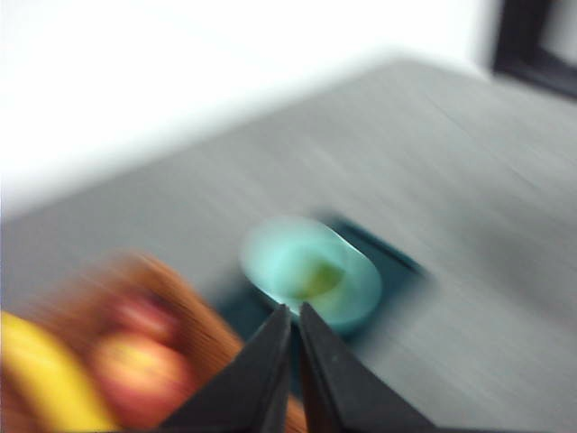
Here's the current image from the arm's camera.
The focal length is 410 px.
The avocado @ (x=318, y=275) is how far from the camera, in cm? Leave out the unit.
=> 51.5
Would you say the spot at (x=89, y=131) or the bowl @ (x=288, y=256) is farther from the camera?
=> spot at (x=89, y=131)
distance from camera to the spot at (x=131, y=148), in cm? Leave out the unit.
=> 74.5
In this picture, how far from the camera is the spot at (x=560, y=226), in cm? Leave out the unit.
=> 58.6
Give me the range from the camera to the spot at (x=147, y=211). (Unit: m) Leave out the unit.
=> 0.635
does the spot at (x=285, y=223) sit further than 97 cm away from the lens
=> No.
